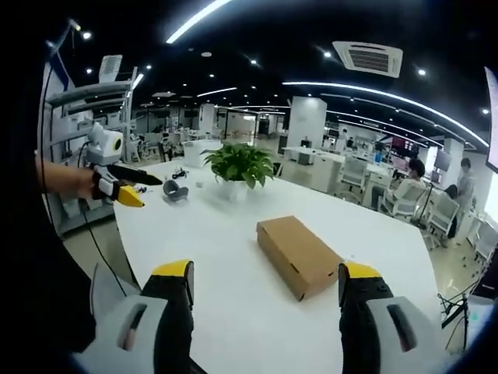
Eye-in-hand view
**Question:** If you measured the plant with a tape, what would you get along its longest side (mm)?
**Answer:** 363 millimetres

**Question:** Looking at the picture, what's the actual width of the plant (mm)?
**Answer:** 202 millimetres

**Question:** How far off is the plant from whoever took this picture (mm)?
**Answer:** 792 millimetres

